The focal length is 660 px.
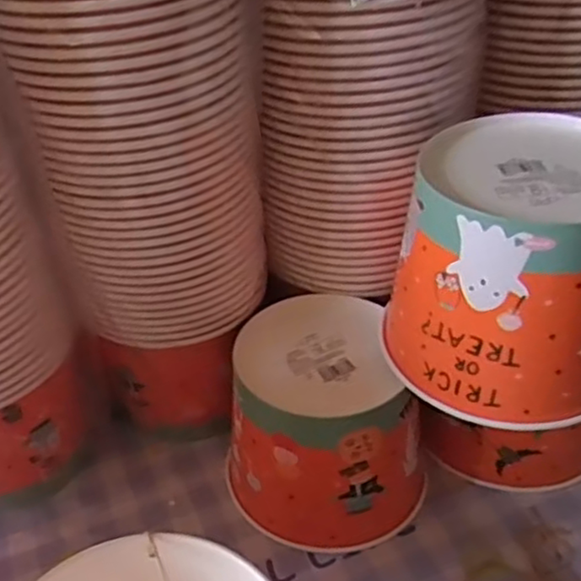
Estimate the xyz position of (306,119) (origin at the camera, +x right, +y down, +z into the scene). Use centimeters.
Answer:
(0.9, -11.2, 44.6)

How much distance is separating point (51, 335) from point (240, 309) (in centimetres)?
14.4

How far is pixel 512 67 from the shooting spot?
49.8cm

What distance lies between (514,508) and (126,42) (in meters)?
0.438

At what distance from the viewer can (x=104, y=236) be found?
0.430 meters

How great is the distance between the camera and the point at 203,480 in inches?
21.74

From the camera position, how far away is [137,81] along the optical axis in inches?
14.49

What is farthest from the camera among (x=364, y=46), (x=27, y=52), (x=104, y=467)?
(x=104, y=467)

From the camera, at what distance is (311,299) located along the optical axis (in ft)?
1.731

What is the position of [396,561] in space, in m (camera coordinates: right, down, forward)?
(0.079, 0.204, 0.496)

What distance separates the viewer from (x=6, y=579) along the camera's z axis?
0.484 meters

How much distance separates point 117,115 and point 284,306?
0.204 meters

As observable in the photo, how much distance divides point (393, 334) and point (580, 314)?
0.127 m

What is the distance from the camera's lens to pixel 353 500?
475 millimetres

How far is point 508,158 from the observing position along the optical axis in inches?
16.89

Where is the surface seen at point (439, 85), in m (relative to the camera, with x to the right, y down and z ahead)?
(0.092, -0.127, 0.434)

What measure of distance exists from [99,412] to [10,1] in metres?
0.331

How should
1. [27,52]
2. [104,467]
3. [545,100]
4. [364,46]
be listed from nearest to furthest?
[27,52], [364,46], [545,100], [104,467]

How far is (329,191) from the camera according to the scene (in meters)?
0.482

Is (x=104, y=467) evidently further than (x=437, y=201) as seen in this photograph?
Yes

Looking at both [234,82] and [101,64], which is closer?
[101,64]

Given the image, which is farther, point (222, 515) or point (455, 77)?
point (222, 515)

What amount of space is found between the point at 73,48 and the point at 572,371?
33.2cm
